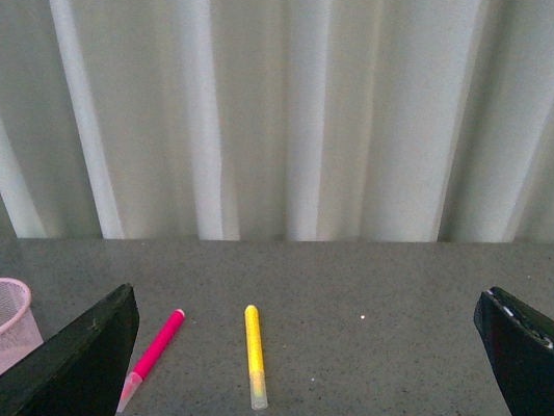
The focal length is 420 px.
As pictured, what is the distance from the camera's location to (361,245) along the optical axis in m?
0.63

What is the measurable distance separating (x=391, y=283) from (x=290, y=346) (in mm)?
177

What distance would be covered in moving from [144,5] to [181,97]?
12.0 cm

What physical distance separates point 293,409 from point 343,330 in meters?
0.12

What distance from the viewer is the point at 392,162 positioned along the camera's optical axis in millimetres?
609

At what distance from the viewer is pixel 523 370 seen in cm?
8.4

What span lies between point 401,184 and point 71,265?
496mm

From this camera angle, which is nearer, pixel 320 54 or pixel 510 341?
pixel 510 341

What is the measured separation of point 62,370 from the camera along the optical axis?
69 millimetres

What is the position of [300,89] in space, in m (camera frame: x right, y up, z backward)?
(0.031, 0.156, -0.546)

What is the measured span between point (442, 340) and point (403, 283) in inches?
4.07

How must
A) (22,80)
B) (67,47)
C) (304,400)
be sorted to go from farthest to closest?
(22,80) → (67,47) → (304,400)

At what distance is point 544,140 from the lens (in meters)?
0.56

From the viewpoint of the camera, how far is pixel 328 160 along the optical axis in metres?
0.58

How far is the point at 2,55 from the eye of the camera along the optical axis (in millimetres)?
521

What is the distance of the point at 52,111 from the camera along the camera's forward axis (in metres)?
0.59

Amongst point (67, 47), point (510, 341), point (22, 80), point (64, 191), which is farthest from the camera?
point (64, 191)

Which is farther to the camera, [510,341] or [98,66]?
[98,66]

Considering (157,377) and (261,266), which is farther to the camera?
(261,266)

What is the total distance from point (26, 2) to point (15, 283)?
1.169ft

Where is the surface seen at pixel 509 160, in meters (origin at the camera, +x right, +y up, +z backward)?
(0.326, 0.066, -0.584)

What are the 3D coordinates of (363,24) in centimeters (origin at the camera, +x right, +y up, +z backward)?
(10.8, 22.9, -51.6)

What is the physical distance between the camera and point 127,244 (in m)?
0.63
